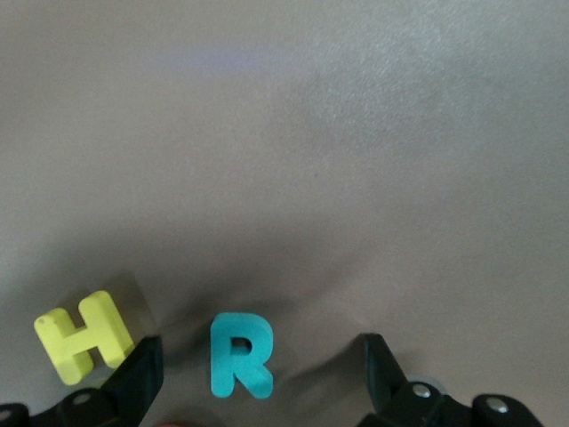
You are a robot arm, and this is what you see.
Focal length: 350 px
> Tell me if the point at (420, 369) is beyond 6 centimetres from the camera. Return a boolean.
true
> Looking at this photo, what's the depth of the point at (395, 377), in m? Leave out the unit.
0.115
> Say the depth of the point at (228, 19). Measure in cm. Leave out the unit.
13.1
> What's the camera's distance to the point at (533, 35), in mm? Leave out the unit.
130
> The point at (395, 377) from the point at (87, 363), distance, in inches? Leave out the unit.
4.9
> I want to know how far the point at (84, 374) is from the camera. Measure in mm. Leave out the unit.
143
